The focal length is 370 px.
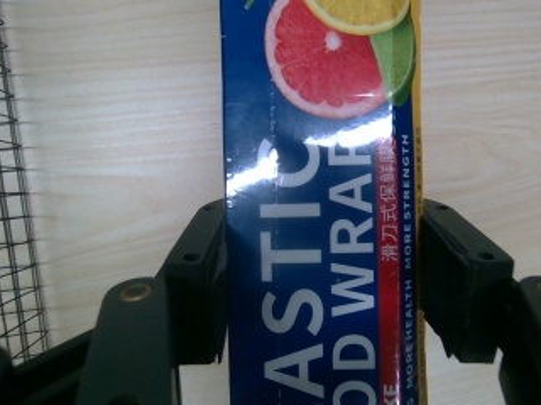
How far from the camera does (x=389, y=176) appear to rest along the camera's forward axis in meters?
0.082

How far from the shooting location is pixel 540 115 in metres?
0.228

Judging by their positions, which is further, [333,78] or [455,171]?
[455,171]

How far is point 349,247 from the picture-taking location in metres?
0.082

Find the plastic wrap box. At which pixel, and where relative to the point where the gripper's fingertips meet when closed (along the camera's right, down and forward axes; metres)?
(322, 210), offset (-0.003, -0.006, -0.030)

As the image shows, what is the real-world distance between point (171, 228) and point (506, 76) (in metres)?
0.228

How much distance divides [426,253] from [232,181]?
0.049m

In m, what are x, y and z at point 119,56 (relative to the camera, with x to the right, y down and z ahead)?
(-0.084, -0.081, 0.207)

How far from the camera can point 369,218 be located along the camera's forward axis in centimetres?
8.2

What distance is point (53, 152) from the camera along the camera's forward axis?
208mm

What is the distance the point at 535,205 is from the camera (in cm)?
23.1

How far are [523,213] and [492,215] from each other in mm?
22

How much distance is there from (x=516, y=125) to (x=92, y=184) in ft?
0.858

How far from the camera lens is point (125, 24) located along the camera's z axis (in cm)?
20.6

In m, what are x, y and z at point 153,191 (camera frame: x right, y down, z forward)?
(-0.067, -0.006, 0.213)

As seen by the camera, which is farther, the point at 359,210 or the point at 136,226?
the point at 136,226

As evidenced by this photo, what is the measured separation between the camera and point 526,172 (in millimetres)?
229
